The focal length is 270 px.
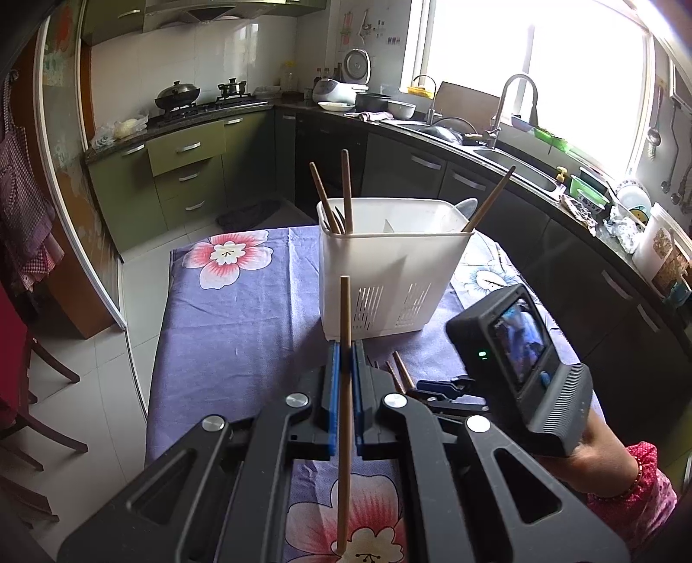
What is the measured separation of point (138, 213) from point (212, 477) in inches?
72.80

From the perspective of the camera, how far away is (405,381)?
28.4cm

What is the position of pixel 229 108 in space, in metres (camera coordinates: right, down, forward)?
(-0.724, -1.117, 1.311)

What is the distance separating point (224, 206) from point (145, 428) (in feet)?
4.970

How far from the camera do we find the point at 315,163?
1425 mm

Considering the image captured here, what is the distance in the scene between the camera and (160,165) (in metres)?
1.140

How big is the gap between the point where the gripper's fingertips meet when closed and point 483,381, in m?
0.094

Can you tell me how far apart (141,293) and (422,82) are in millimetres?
2176

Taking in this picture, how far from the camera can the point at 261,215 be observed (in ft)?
6.019

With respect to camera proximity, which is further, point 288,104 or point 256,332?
point 288,104

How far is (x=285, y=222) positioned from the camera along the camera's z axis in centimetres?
180.1

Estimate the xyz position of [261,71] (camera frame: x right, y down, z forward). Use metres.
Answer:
(-0.694, -1.786, 1.629)

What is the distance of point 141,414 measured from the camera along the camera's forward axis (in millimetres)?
771

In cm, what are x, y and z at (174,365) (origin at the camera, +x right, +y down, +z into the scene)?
(-20.6, 10.0, 26.6)

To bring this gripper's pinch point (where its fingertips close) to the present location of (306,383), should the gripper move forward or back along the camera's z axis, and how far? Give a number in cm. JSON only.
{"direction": "back", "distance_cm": 3.8}

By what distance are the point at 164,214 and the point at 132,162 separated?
1.476 ft

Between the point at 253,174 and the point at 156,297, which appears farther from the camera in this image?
the point at 253,174

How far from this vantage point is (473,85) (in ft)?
3.588

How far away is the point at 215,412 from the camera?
0.236 metres

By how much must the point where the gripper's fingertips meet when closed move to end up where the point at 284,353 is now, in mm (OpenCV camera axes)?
(-69, 47, 170)

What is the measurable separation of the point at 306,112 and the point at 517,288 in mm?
1494

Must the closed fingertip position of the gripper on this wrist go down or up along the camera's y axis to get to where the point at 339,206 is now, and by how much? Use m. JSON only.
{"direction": "up", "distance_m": 0.108}

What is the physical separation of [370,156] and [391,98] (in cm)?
51.2

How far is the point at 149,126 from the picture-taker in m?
1.152

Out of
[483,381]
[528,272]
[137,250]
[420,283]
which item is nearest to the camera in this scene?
[483,381]

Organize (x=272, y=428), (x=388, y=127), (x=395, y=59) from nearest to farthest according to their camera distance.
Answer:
(x=272, y=428)
(x=388, y=127)
(x=395, y=59)

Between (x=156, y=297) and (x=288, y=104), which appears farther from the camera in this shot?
(x=288, y=104)
